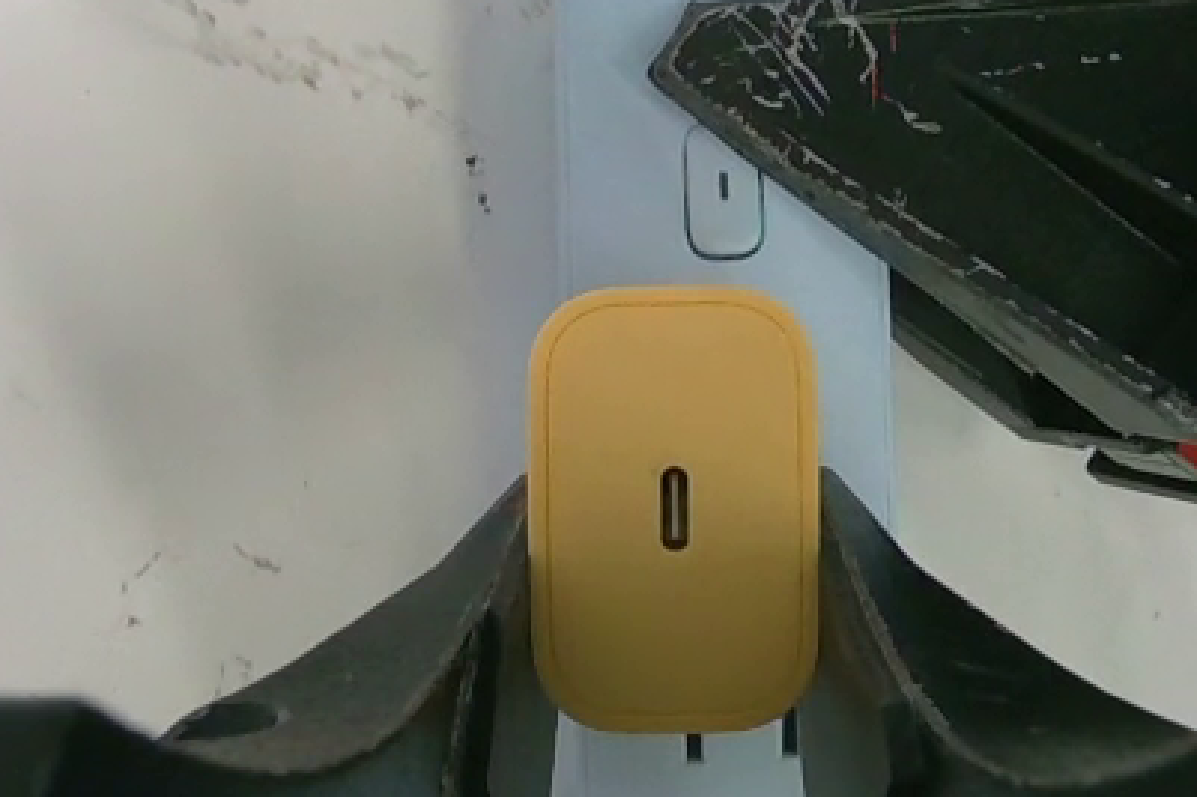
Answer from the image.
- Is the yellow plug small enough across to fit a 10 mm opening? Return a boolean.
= False
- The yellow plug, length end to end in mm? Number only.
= 44
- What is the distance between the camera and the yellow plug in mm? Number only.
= 116
